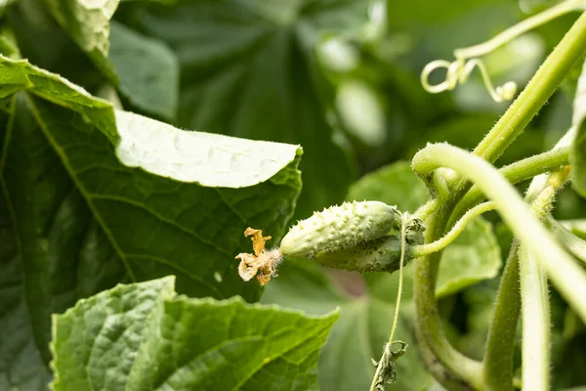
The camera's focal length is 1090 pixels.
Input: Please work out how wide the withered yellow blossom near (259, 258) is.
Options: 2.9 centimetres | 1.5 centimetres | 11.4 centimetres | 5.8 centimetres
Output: 1.5 centimetres
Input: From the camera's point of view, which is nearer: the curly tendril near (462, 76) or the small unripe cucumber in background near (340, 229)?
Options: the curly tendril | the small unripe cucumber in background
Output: the small unripe cucumber in background
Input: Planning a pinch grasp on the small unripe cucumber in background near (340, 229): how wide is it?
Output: 1.4 centimetres
